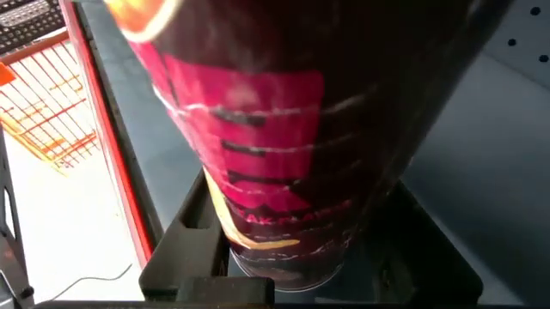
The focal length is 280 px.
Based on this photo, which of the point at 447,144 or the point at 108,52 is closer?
the point at 447,144

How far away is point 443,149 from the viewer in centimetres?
17.8

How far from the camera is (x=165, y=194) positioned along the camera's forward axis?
161mm

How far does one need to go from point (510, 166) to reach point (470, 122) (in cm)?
3.6

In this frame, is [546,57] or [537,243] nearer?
[537,243]

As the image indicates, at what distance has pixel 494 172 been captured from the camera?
0.168 metres

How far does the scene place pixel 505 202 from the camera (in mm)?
159

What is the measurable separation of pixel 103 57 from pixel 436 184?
0.853 feet

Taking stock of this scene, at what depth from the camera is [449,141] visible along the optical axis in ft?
0.591

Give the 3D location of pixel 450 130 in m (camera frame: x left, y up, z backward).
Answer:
(-0.116, 0.015, -0.183)

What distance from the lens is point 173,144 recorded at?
0.177 metres

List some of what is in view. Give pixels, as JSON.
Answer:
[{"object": "orange wire grid", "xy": [39, 112]}]

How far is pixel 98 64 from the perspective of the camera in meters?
0.221

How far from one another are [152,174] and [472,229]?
184 mm

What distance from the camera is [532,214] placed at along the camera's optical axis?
155mm

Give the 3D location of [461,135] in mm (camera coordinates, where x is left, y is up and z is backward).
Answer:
(-122, 12, -181)

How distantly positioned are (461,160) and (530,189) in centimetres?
3.9
